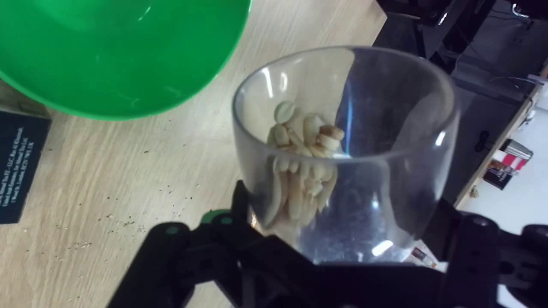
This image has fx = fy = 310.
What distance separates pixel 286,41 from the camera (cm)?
34.9 cm
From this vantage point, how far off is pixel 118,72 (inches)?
8.6 in
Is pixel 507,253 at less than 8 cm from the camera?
no
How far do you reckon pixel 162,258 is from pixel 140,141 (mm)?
223 mm
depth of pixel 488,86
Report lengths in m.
2.818 m
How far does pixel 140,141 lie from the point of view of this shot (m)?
0.292 m
